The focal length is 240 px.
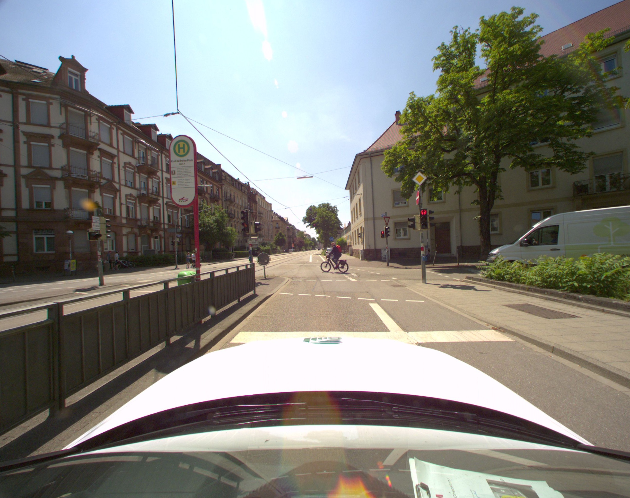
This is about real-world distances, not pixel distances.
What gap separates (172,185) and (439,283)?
372 inches

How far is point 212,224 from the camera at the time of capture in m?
36.0

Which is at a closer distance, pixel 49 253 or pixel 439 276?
pixel 439 276

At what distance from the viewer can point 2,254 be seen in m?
19.2

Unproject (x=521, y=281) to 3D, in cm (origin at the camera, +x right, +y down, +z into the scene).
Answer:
(639, 107, 743)

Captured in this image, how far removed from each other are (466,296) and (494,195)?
15.8 m

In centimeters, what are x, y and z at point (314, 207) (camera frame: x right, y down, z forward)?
(-138, -1058, 6332)

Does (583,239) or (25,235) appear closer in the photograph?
(583,239)

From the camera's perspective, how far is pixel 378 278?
11602 millimetres

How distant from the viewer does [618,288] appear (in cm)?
501

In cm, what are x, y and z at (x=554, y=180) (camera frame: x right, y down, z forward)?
(1633, -458, 1636)

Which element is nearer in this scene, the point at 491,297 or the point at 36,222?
the point at 491,297

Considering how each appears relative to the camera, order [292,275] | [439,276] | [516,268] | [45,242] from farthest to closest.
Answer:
[45,242], [292,275], [439,276], [516,268]

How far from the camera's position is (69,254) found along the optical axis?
18.7 meters

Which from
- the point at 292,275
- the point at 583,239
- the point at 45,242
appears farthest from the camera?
the point at 45,242

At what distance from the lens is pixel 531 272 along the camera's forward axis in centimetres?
696

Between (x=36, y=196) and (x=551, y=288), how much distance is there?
3403 centimetres

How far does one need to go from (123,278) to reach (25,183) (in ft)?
47.8

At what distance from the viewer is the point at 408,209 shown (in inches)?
854

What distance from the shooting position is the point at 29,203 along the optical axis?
20.0 metres

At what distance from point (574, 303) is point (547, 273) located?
1312 millimetres

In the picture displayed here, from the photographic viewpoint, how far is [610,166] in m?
14.8

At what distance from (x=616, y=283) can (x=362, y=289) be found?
627 cm
